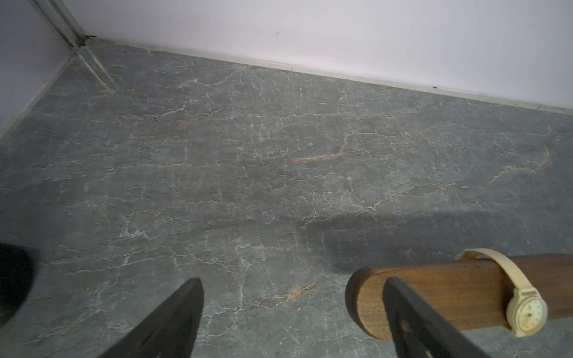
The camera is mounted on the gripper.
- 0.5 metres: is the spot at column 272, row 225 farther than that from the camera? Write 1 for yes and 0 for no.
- 0
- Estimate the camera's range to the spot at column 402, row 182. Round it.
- 0.31 metres
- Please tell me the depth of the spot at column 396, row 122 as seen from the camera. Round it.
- 0.37 metres
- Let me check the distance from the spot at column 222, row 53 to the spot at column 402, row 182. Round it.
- 0.40 metres
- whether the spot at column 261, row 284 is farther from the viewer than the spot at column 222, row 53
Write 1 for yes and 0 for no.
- 0
